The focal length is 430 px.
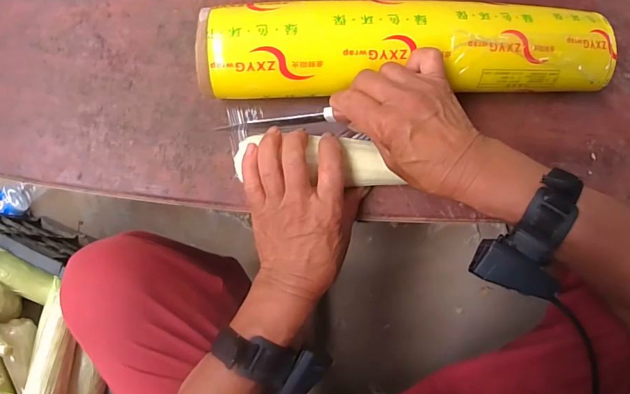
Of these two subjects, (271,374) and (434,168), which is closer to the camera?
(434,168)

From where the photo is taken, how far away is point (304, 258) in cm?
34.9

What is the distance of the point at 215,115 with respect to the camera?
0.407 meters

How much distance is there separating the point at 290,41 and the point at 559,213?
9.69 inches

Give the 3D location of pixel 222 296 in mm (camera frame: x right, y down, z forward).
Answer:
(-87, 97, 398)

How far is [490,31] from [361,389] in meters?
0.581

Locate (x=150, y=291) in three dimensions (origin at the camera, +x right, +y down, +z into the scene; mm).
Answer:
(-126, 78, 313)

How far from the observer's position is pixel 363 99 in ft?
1.010

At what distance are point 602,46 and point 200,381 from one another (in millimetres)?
479

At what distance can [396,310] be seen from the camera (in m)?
0.678

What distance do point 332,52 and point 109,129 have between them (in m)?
0.244

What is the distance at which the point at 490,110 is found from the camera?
413 millimetres

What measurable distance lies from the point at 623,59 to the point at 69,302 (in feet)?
2.177

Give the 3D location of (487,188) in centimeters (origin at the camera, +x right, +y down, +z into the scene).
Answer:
(12.2, -0.2, 28.5)

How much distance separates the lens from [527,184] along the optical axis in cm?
28.2

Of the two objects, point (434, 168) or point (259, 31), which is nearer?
point (434, 168)

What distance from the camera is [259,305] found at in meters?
0.349

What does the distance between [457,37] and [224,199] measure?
0.852 feet

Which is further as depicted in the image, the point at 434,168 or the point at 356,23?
the point at 356,23

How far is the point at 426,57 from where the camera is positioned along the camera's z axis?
1.035ft

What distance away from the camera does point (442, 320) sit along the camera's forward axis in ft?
2.231
